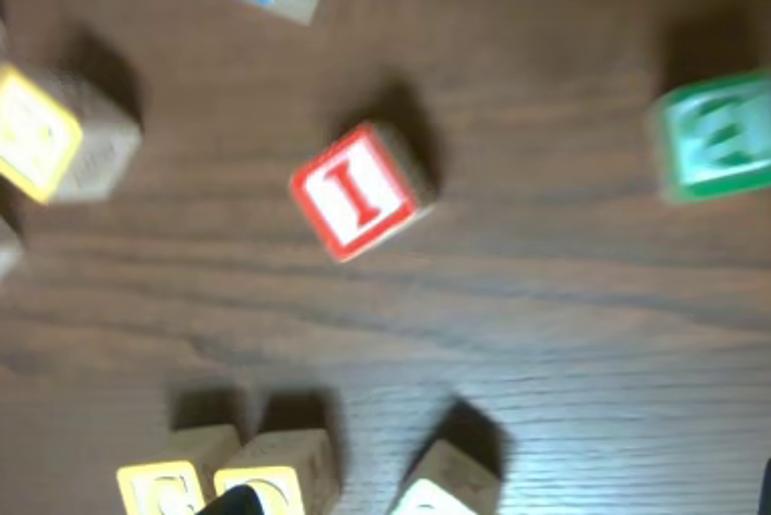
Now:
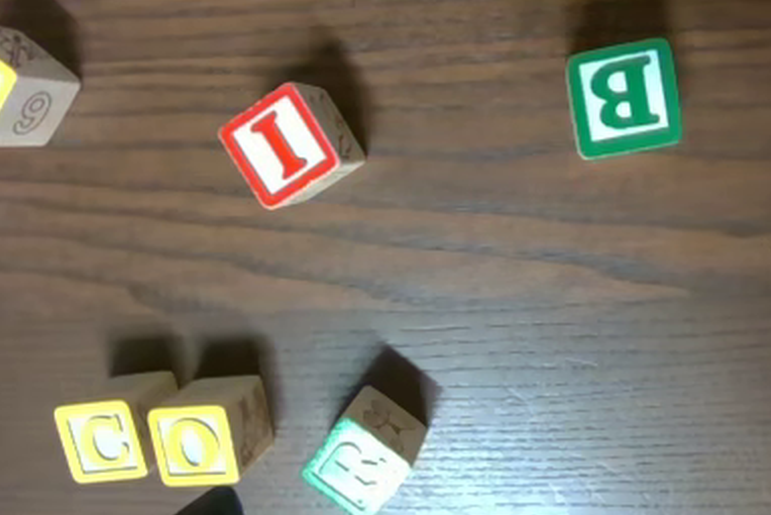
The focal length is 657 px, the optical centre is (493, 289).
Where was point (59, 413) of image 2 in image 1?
[122, 473]
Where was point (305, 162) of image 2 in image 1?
[380, 211]
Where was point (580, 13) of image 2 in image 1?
[665, 46]
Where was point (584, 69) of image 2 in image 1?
[678, 107]
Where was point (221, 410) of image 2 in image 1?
[290, 471]
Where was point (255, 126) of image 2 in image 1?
[327, 175]
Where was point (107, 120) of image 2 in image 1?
[169, 168]
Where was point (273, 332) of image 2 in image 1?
[340, 384]
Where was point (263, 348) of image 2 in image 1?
[329, 401]
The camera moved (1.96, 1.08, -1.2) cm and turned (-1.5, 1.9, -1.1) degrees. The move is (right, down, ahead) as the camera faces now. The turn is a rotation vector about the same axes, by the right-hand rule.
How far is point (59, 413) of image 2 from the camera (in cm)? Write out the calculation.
Match in image 1: (122, 473)
Lens distortion: small
With the camera's turn undone = (122, 473) rotated by (1.5, -1.9, 1.1) degrees = (92, 451)
Disparity in y = 451 - 413 = 38 px
Pixels from centre = 451 - 289 = 162 px
Depth = (focal length * move down - pixels from centre * move ahead) / disparity = (657 * 1.08 - 162 * (-1.2)) / 38 = (709.56 - (-194.4)) / 38 = 903.96 / 38 = 23.8 cm
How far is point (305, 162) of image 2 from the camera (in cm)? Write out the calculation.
Match in image 1: (380, 211)
Lens distortion: small
With the camera's turn undone = (380, 211) rotated by (1.5, -1.9, 1.1) degrees = (359, 191)
Disparity in x = 359 - 305 = 54 px
Pixels from centre = 359 - 493 = -134 px
Depth = (focal length * move right - pixels from centre * move ahead) / disparity = (657 * 1.96 - (-134) * (-1.2)) / 54 = (1287.72 - 160.8) / 54 = 1126.92 / 54 = 20.9 cm
